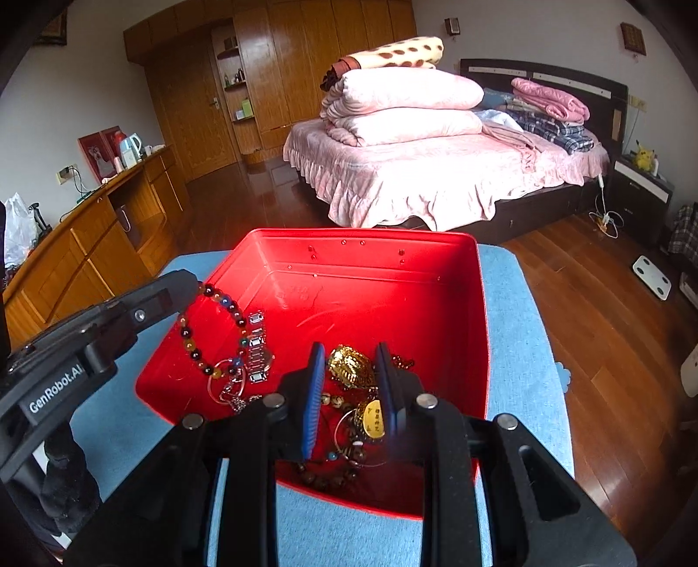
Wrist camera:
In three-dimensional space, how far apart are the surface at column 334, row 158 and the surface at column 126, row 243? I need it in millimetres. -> 1106
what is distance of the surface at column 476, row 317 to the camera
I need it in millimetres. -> 188
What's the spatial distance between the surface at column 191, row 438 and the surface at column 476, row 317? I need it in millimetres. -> 193
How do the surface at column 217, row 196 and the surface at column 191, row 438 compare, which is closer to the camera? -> surface at column 191, row 438
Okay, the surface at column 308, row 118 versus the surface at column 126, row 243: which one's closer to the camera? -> surface at column 126, row 243
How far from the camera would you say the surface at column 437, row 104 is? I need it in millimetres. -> 869
